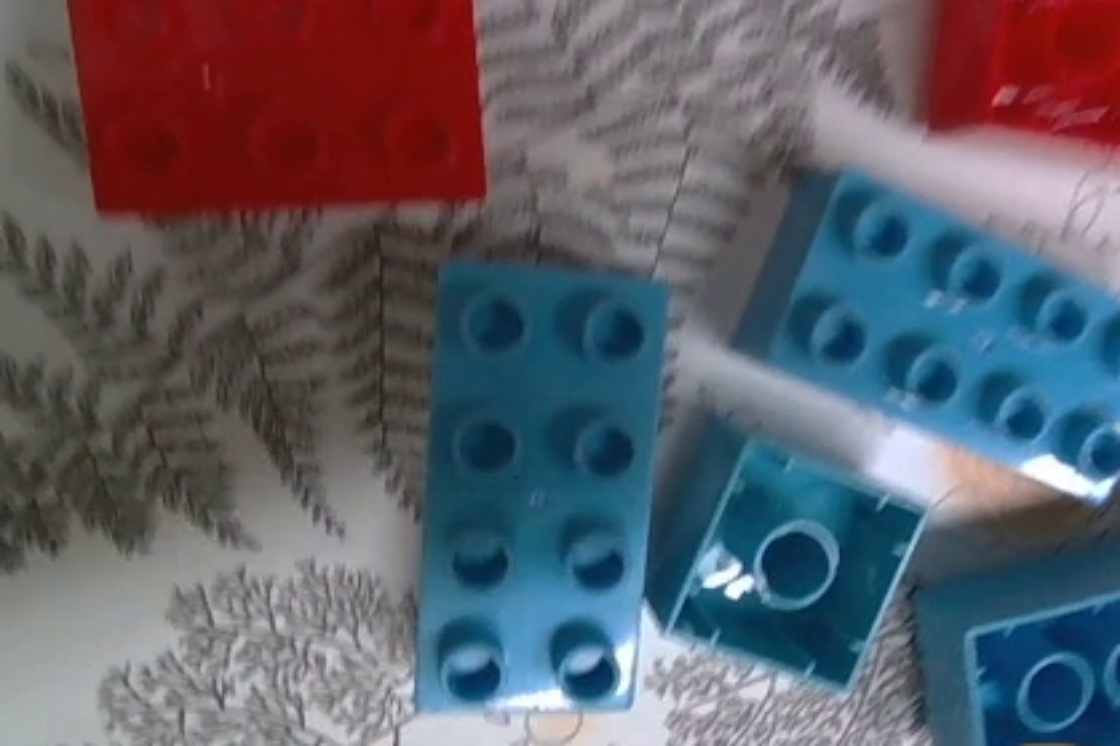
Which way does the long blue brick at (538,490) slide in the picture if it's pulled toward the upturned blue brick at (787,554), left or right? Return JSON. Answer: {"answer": "right"}
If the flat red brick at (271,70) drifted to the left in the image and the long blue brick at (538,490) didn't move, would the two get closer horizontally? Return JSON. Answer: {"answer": "no"}
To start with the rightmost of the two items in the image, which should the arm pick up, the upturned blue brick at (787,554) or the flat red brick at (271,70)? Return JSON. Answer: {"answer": "the upturned blue brick"}
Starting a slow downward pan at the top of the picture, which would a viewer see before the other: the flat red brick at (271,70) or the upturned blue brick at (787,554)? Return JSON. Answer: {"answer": "the flat red brick"}
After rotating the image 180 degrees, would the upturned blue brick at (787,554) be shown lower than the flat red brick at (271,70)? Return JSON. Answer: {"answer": "no"}
